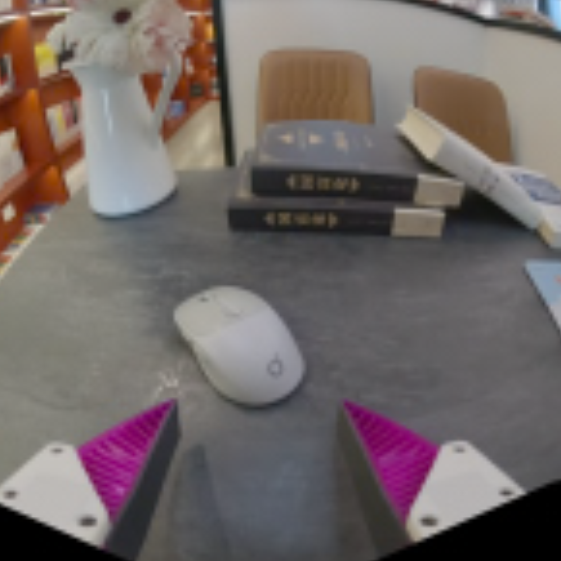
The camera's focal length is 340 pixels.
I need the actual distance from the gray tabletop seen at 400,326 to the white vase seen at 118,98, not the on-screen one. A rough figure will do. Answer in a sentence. The white vase seen at 118,98 lies at a distance from the gray tabletop seen at 400,326 of about 15 inches.
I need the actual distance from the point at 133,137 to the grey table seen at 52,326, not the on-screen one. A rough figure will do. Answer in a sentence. The grey table seen at 52,326 lies at a distance from the point at 133,137 of about 9 inches.
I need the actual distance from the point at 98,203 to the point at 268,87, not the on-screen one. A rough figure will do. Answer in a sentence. The point at 268,87 lies at a distance from the point at 98,203 of about 36 inches.
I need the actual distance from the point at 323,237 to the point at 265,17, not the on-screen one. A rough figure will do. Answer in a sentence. The point at 265,17 lies at a distance from the point at 323,237 of about 45 inches.
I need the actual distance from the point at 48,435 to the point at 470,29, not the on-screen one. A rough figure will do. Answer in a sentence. The point at 470,29 lies at a distance from the point at 48,435 of about 66 inches.
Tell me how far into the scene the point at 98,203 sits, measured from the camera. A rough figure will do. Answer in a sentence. From the viewpoint of this photo, the point at 98,203 is 15 inches away.
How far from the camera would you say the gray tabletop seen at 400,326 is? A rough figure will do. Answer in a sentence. Along the camera's viewing axis, the gray tabletop seen at 400,326 is 10 inches out.
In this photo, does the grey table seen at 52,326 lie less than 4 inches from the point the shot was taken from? No.
